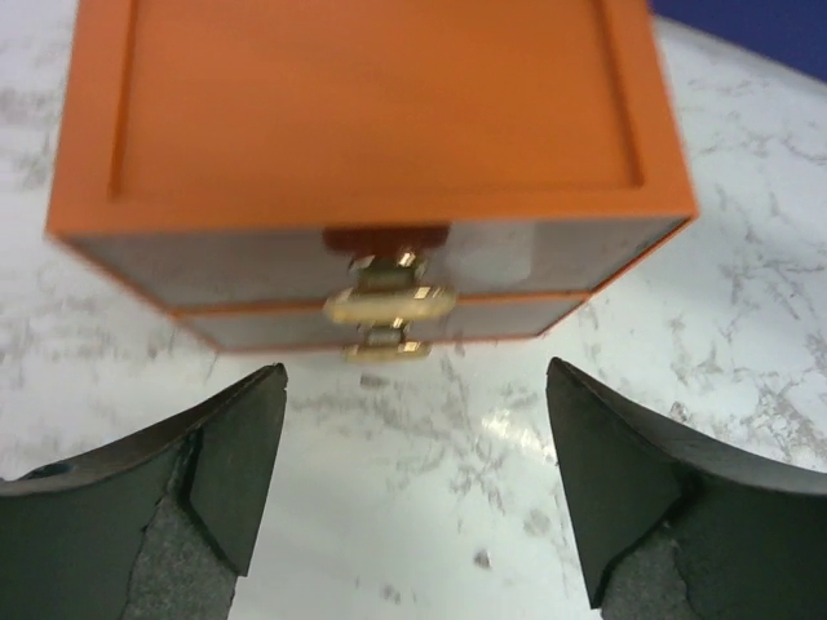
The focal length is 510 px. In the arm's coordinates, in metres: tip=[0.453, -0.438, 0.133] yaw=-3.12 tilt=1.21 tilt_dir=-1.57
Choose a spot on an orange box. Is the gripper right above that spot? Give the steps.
Orange box: pixel (256, 145)
Spot straight below the gripper: (408, 421)
Gap right in the picture ≈ -0.042 m
Gap up in the picture ≈ 0.052 m
Picture right, in the arm's axes = (cos(yaw), sin(yaw)) = (cos(-3.12), sin(-3.12)) = (-1.000, -0.022)
Picture up, in the arm's axes = (-sin(yaw), cos(yaw)) = (0.022, -1.000)
Move = gap right * picture right + gap up * picture up = -0.042 * (-1.000, -0.022) + 0.052 * (0.022, -1.000) = (0.043, -0.051) m
Goal = tip + move = (0.453, -0.438) + (0.043, -0.051) = (0.496, -0.489) m
Length of the move = sqrt(0.043^2 + (-0.051)^2) = 0.067 m
Lined up (within 0.02 m)? 0.067 >= 0.02, so no
